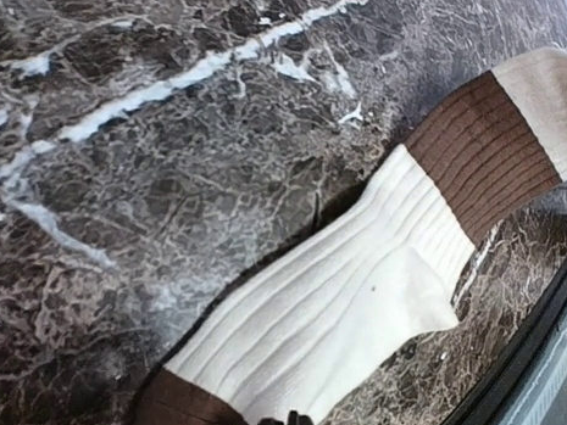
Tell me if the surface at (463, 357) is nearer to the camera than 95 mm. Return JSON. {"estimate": false}
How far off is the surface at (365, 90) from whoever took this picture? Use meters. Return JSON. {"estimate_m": 0.185}
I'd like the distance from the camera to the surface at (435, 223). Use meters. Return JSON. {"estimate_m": 0.194}
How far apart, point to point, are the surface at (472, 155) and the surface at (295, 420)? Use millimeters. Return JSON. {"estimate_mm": 160}
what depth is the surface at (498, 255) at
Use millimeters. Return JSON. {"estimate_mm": 257}
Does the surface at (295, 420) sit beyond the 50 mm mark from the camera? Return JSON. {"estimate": true}
